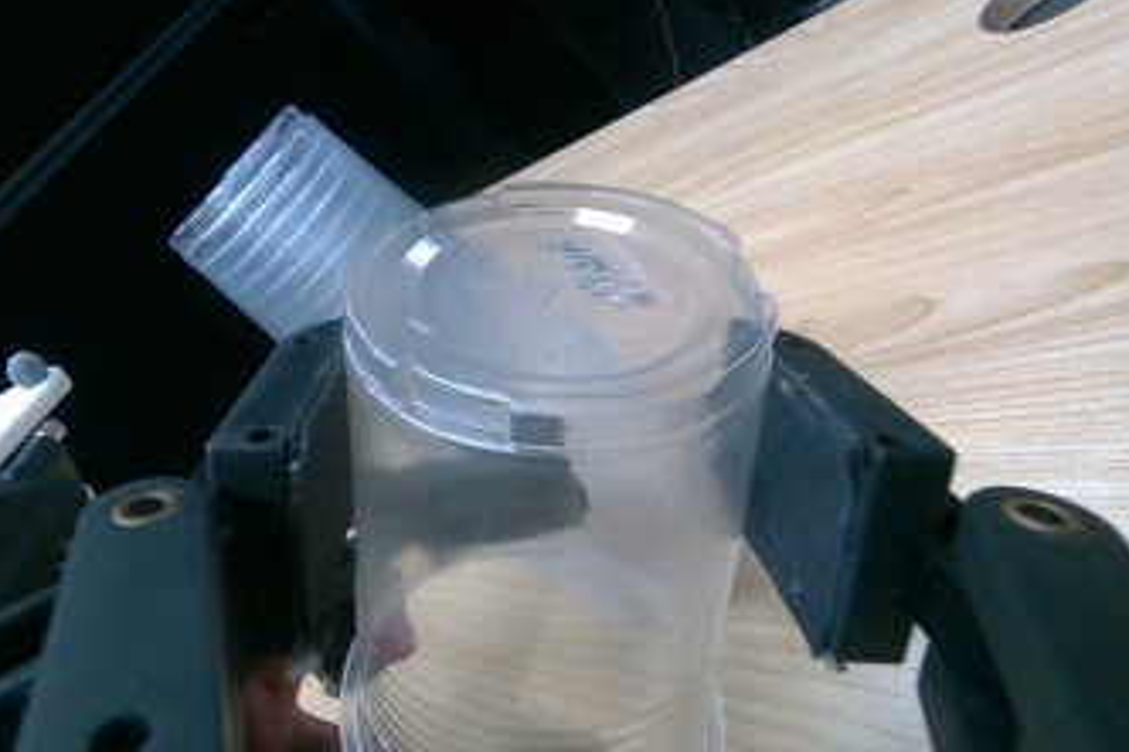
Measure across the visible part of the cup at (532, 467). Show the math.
Real size ≈ 4.9 cm
Edge pixels: (350, 466), (748, 470)
Size in the image = √((748 - 350)² + (470 - 466)²) = 398 px
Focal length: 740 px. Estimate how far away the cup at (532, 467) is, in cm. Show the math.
Depth = focal length · real size / size in the image = 740 · 4.9 / 398 = 9.1 cm
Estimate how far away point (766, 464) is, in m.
0.095
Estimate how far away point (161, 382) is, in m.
1.149
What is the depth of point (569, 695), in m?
0.094
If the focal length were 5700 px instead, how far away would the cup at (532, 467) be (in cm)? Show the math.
Depth = focal length · real size / size in the image = 5700 · 4.9 / 398 = 70.2 cm
